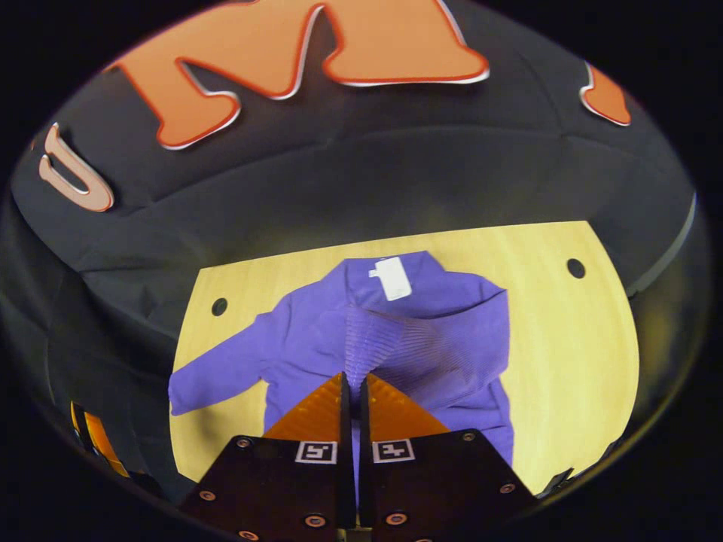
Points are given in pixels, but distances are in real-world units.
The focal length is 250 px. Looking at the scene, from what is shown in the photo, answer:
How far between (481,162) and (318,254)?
40.2 cm

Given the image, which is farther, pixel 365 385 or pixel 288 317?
pixel 288 317

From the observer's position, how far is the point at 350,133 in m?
0.235

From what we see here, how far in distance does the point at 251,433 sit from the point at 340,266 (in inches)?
16.68

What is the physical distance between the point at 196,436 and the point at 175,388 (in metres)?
0.148

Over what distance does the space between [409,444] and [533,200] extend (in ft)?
1.618

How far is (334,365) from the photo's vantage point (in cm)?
36.6

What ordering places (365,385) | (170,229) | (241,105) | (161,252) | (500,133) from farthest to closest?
(161,252)
(170,229)
(500,133)
(241,105)
(365,385)

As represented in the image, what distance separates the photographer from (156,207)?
291 millimetres

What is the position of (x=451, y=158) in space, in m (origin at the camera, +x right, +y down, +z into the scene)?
(0.123, -0.171, 0.278)

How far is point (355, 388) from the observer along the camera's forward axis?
124 millimetres

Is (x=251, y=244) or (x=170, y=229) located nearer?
(x=170, y=229)

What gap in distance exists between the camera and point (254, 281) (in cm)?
54.1

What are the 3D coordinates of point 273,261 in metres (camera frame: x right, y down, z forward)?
(-0.216, -0.027, 0.566)

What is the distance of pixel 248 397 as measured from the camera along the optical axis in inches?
14.38

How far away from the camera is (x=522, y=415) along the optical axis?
261 millimetres

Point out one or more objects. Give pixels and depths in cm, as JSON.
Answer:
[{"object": "sleeve", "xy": [382, 350], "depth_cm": 14.9}, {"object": "shirt", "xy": [456, 315], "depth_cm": 37.7}]

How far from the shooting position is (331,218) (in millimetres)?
425
